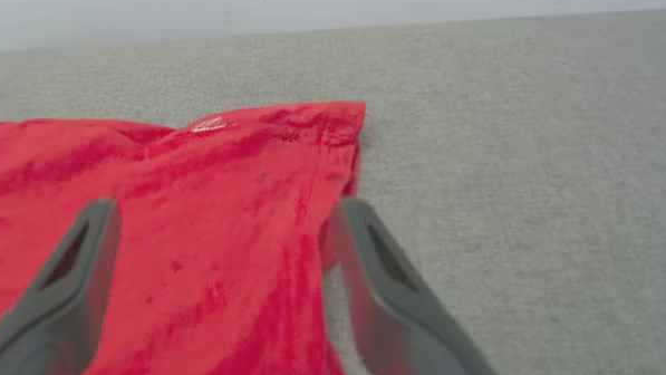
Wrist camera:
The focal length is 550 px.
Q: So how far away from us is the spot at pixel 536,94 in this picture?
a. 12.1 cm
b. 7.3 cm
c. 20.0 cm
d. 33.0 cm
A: d.
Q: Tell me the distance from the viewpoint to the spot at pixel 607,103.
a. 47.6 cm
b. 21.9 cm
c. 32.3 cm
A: c.
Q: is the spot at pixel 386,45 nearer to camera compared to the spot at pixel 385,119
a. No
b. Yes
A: a.
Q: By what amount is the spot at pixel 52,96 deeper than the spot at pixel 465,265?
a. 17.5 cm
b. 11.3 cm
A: b.
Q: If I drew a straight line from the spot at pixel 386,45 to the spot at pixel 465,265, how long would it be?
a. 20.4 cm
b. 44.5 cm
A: a.
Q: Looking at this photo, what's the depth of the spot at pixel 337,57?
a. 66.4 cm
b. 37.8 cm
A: b.
